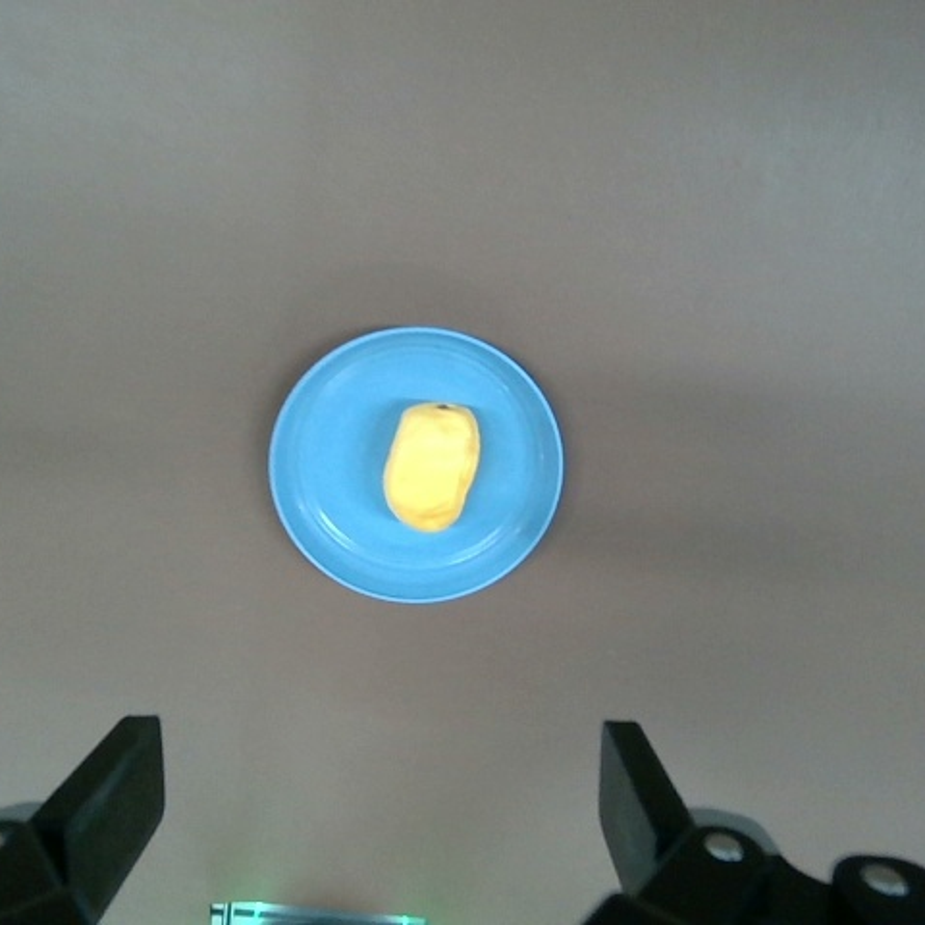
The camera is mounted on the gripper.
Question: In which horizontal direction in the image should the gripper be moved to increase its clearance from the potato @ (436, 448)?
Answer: left

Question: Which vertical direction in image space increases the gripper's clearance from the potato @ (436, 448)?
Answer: down

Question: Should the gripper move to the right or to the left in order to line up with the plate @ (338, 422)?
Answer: left

